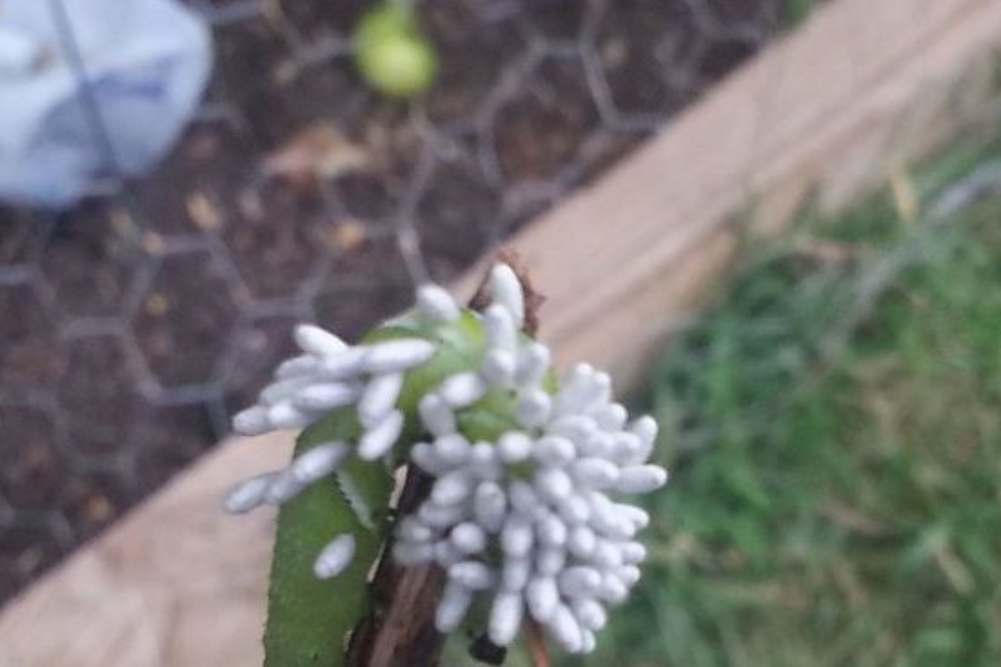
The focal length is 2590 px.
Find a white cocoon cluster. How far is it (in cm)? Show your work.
Pixel: (533, 491)
Edge pixels: (504, 266), (558, 644)
Size in the image = √((558 − 504)² + (644 − 266)²) = 382 px
True size ≈ 3.4 cm
Depth = focal length × true size / size in the image = 2590 × 3.4 / 382 = 23.1 cm
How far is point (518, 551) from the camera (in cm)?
23.2
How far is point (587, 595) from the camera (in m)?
0.238
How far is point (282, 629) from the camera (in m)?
0.262
